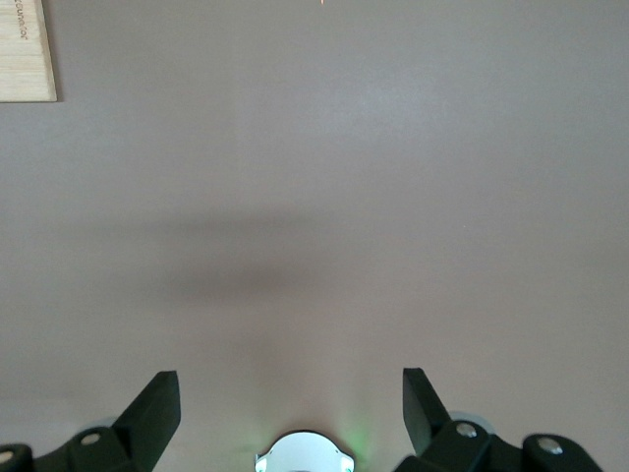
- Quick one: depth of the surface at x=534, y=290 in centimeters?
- Roughly 65.1 centimetres from the viewpoint.
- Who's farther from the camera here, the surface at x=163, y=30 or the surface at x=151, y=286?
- Probably the surface at x=151, y=286.
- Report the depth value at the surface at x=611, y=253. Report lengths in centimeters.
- That's 63.5 centimetres.
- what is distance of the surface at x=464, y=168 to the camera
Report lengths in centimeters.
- 60.6 centimetres, roughly.
